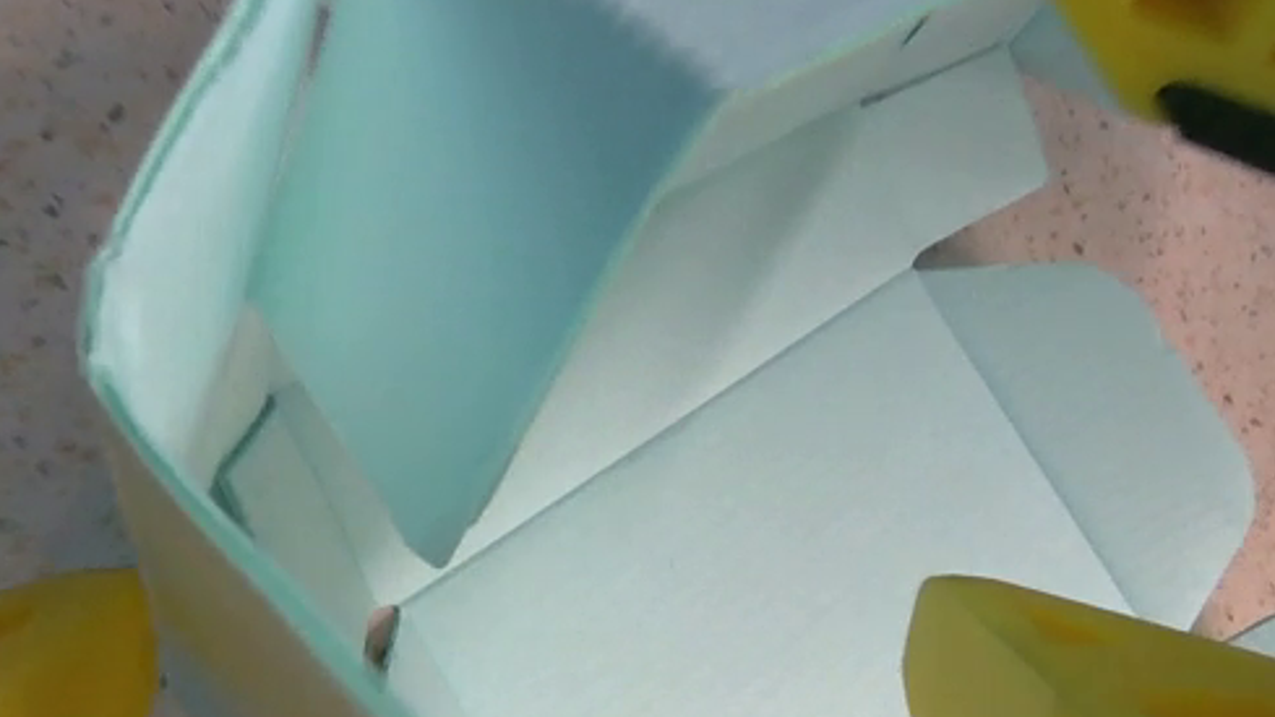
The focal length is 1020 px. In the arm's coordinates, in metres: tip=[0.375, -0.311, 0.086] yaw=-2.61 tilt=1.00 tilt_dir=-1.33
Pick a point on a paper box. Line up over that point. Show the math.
Paper box: at (517, 321)
Going straight down, the gripper lands at: (334, 675)
Gap right in the image ~ -0.015 m (measured parallel to the ground, though from here the point appears right of the landing spot)
Gap up in the image ~ 0.017 m
Image right, in the arm's axes = (cos(yaw), sin(yaw)) = (cos(-2.61), sin(-2.61)) = (-0.862, -0.507)
Image up, in the arm's axes = (-sin(yaw), cos(yaw)) = (0.507, -0.862)
Move = gap right * image right + gap up * image up = -0.015 * (-0.862, -0.507) + 0.017 * (0.507, -0.862) = (0.022, -0.007) m
New position = tip + move = (0.375, -0.311) + (0.022, -0.007) = (0.397, -0.318) m
Length of the move = sqrt(0.022**2 + (-0.007)**2) = 0.023 m
Lined up before moving (within 0.02 m)? 0.023 >= 0.02, so no
